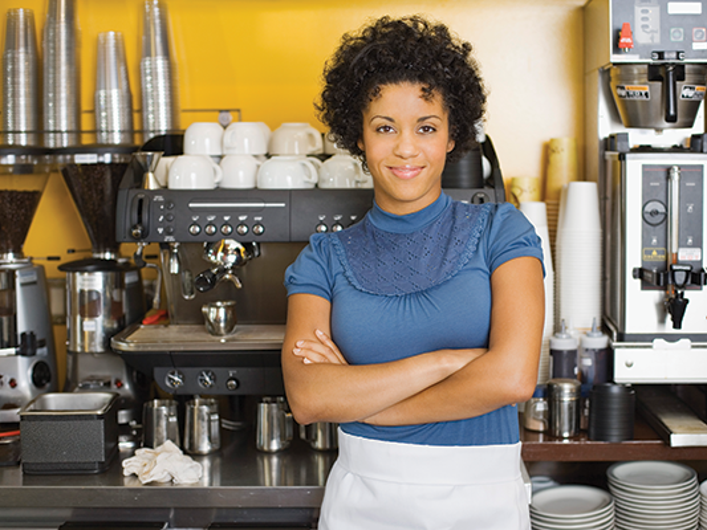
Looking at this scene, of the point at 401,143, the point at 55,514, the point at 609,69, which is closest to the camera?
the point at 401,143

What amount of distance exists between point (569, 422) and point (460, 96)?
3.51ft

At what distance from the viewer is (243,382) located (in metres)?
2.08

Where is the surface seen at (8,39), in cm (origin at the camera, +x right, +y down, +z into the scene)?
(-119, -78, 262)

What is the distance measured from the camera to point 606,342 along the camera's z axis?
7.27ft

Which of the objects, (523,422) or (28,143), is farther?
(28,143)

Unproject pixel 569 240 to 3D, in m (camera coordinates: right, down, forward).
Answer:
(0.66, -0.08, 2.30)

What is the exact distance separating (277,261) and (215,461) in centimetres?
60

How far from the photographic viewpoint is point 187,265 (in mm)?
2234

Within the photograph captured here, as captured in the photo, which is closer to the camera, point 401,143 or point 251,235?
point 401,143

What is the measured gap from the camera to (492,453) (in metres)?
1.41

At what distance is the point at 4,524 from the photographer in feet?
6.56

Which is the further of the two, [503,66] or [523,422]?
[503,66]

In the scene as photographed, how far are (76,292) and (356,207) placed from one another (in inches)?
35.7

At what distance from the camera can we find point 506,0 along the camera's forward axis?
105 inches

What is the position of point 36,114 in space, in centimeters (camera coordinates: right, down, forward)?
(-110, -52, 264)

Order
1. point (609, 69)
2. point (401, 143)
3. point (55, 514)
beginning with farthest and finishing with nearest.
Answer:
point (609, 69) → point (55, 514) → point (401, 143)

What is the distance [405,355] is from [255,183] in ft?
3.09

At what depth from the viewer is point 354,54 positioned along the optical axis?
1.49 metres

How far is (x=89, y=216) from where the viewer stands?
2403 millimetres

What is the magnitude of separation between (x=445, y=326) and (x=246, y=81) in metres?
1.65

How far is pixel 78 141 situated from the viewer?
2.66 metres

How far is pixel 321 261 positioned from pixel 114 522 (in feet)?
3.17
